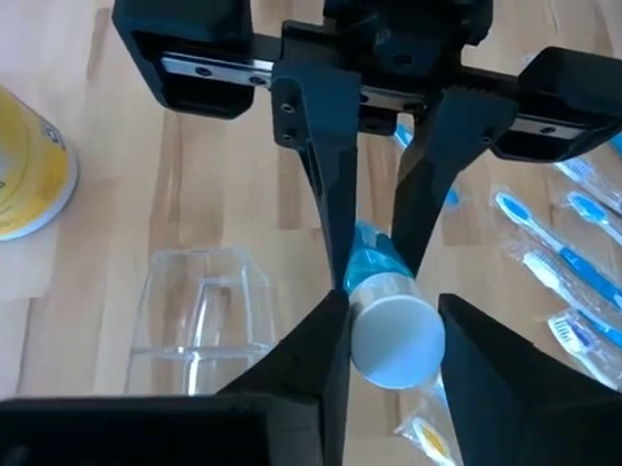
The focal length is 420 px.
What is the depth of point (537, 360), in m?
0.069
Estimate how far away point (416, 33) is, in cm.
15.5
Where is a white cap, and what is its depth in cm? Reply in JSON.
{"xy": [398, 335], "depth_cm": 9.4}
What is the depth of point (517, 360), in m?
0.069
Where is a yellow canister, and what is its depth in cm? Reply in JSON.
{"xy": [7, 167], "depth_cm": 27.7}
